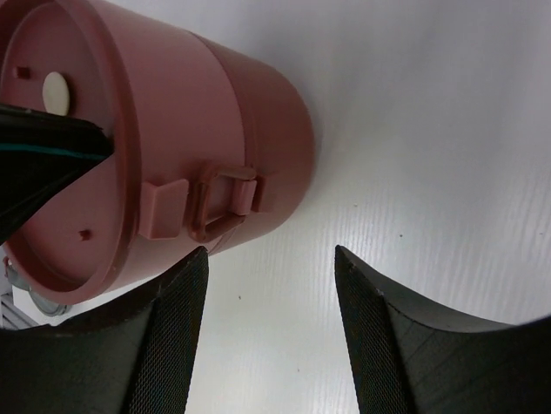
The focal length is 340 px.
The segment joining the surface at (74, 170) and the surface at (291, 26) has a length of 198 mm.
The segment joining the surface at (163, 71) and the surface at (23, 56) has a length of 89 mm.
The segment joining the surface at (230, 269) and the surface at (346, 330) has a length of 208 mm.
